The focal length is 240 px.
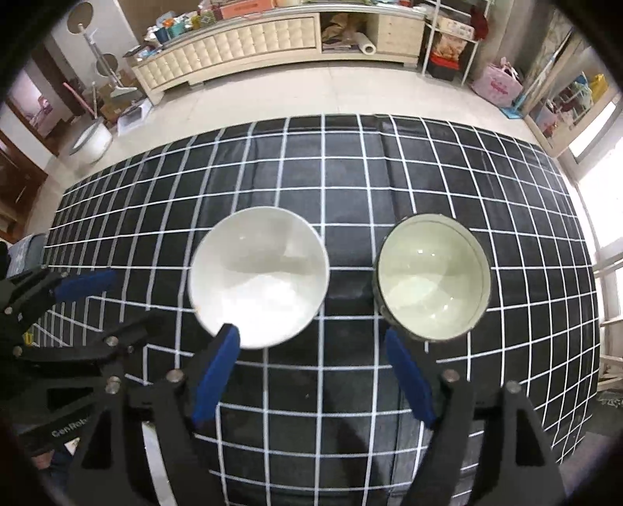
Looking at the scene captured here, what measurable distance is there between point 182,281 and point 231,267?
7.8 cm

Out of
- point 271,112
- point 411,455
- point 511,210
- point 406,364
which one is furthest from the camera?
point 271,112

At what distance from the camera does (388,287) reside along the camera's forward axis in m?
0.215

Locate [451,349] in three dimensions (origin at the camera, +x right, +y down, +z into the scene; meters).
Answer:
(0.141, 0.086, 0.200)

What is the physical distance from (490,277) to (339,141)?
24.2 centimetres

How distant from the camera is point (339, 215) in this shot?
25.1 cm

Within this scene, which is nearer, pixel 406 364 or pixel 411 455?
pixel 406 364

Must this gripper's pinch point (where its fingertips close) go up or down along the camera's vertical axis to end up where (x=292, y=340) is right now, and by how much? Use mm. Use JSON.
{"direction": "down", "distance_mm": 36}

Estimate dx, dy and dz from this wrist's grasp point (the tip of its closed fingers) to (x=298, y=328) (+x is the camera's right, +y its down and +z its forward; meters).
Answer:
(-0.011, 0.009, 0.036)

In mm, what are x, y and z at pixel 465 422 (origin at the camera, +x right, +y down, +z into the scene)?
(47, 48, 49)

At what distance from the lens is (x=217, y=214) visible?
0.263 metres

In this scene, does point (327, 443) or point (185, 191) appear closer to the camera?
point (327, 443)

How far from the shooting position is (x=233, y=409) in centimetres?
19.8

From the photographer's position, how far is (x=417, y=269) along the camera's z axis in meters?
0.217

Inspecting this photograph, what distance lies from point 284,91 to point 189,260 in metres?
1.142

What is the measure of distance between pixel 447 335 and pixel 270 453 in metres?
0.202

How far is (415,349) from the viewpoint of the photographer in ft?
0.298

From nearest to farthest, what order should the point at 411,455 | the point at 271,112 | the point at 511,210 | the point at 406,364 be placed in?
the point at 406,364, the point at 411,455, the point at 511,210, the point at 271,112

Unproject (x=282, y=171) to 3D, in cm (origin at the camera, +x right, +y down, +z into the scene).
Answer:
(-3.6, -11.3, 27.4)

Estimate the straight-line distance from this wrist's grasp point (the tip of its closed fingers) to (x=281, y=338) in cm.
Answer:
4.2

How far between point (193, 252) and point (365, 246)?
19.2cm

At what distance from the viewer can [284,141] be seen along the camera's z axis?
0.290 meters

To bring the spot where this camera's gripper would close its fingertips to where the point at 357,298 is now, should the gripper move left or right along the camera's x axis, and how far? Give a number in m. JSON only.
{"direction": "right", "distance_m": 0.042}

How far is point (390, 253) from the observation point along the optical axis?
196 millimetres

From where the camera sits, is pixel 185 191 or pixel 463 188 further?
pixel 185 191

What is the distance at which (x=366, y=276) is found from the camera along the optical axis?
9.02 inches

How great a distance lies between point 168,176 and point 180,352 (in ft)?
0.832
